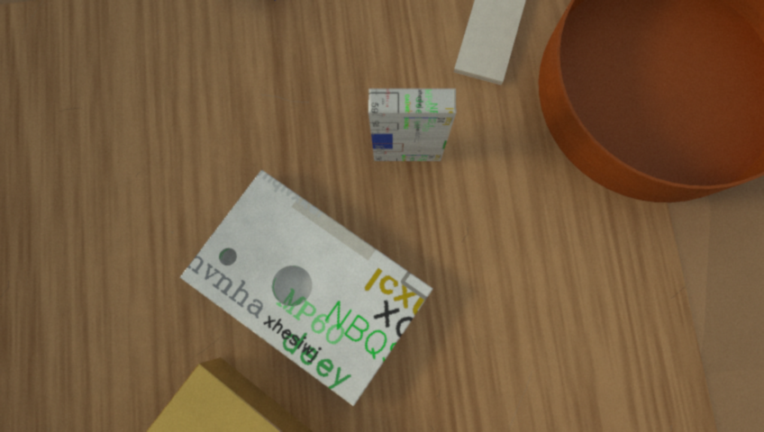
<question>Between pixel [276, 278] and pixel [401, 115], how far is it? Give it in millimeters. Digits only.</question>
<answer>102</answer>
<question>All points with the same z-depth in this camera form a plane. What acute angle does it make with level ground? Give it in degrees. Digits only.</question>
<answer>10</answer>
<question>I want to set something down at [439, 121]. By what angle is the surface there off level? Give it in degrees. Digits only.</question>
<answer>90</answer>
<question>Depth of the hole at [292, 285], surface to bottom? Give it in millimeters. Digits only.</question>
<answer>9</answer>
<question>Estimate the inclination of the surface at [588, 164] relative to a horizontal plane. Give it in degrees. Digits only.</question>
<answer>89</answer>
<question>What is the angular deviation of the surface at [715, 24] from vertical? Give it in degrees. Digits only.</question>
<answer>90</answer>
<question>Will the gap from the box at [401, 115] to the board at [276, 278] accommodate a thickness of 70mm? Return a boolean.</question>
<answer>False</answer>
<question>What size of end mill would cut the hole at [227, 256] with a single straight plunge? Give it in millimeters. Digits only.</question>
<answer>9</answer>
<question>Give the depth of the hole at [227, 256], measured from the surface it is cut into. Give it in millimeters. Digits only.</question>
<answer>7</answer>
